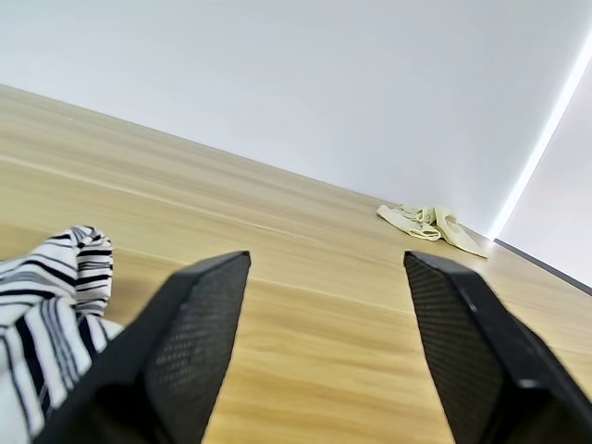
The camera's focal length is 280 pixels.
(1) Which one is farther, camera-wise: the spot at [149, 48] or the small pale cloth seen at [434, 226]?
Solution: The small pale cloth seen at [434, 226] is further away.
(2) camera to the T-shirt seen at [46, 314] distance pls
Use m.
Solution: Roughly 0.117 m.
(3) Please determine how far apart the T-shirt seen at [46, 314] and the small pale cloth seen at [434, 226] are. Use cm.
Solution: Around 63.2 cm, point to point.
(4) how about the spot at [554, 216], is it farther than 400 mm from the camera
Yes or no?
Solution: yes
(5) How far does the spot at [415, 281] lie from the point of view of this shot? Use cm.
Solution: Depth: 9.1 cm.
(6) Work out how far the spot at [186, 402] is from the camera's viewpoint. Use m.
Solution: Maybe 0.061 m.
